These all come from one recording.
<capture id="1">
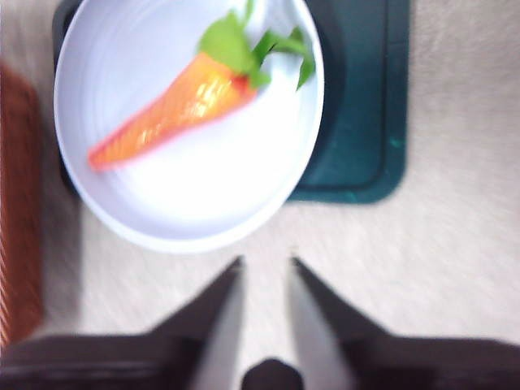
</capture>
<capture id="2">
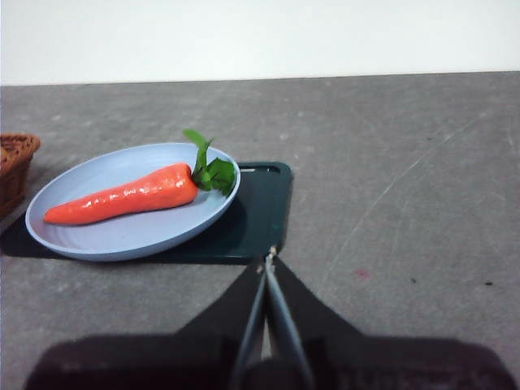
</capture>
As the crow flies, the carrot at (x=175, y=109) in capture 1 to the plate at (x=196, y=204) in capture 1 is 2.6 inches.
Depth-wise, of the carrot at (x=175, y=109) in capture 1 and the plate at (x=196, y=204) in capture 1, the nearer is the carrot.
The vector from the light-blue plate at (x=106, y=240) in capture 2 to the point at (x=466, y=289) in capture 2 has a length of 11.5 inches.
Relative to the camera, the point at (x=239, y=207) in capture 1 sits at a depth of 9.4 inches.
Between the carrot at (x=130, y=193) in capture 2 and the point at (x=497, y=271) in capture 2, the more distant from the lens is the carrot at (x=130, y=193) in capture 2.
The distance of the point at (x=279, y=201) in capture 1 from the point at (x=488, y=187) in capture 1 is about 4.6 inches.
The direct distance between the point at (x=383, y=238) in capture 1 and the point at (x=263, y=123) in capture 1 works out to 4.1 inches.
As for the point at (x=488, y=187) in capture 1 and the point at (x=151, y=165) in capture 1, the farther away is the point at (x=151, y=165) in capture 1.
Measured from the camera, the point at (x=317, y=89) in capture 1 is 7.9 inches away.
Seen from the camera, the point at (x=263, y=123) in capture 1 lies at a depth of 9.2 inches.
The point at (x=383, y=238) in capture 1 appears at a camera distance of 8.9 inches.
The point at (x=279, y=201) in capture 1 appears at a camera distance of 8.4 inches.
